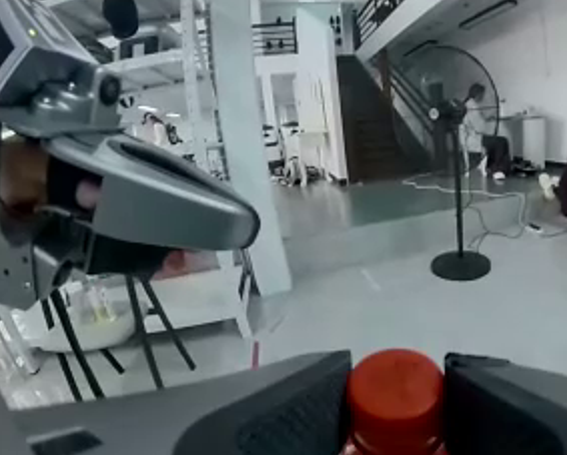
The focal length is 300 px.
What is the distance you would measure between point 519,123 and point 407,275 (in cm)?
305.0

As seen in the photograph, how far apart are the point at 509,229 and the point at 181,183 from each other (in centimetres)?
278.3

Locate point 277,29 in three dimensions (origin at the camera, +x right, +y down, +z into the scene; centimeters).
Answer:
(-48.3, -539.9, 761.7)

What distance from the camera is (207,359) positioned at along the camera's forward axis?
5.311 ft

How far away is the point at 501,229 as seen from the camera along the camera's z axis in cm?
214.8

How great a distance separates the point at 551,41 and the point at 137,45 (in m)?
4.374

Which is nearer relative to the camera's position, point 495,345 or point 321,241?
point 495,345

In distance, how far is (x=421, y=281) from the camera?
5.951 ft

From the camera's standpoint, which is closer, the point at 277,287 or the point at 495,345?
the point at 495,345

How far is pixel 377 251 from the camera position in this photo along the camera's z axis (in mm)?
2252

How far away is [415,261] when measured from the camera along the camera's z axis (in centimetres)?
210.0

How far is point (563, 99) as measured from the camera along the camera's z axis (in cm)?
241.2

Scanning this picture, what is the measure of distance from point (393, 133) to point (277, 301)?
12.436ft

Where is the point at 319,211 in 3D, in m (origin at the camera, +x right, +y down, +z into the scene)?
(0.333, -0.151, 2.882)

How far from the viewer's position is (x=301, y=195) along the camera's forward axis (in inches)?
149.18

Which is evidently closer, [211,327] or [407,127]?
[211,327]

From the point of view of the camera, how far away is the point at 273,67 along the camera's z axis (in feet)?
23.368

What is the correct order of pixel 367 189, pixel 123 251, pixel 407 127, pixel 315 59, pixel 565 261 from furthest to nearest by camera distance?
pixel 407 127 > pixel 315 59 > pixel 367 189 > pixel 565 261 > pixel 123 251

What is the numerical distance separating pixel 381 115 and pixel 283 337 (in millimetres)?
4471

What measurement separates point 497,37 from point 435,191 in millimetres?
3023

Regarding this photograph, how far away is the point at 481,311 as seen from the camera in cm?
134.9

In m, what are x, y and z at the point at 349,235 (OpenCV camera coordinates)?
(0.481, 0.063, 2.224)

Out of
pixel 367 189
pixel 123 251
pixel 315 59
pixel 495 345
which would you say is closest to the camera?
pixel 123 251
